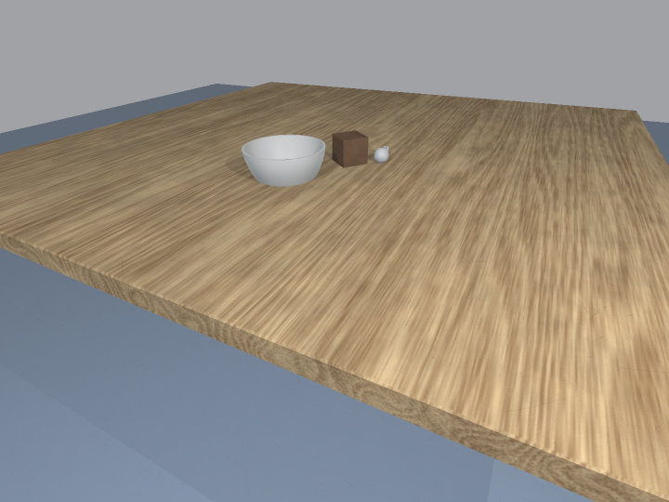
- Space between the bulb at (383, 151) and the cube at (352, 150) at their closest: 1 cm
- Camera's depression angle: 32°
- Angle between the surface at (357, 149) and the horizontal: 90°
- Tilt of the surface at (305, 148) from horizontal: 73°
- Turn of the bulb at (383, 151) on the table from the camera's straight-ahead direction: 19°
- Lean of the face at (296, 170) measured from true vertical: 17°
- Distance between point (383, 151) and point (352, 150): 5 cm
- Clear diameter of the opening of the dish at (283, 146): 12 cm
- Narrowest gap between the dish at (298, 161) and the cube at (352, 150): 3 cm
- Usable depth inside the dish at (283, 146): 4 cm
